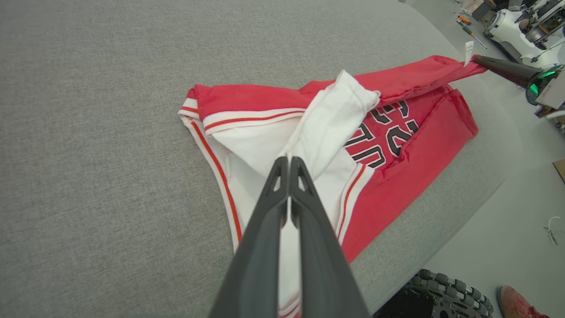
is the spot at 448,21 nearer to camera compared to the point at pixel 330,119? no
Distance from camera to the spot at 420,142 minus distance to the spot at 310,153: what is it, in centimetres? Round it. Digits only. 15
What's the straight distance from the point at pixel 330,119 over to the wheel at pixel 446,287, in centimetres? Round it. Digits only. 53
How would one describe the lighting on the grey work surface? Fairly even, without harsh shadows.
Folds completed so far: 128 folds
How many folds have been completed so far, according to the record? 128 folds
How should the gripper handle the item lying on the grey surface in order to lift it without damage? Pinch a fold gently and lift slowly.
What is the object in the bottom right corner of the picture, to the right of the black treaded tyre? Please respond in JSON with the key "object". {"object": "shoe"}
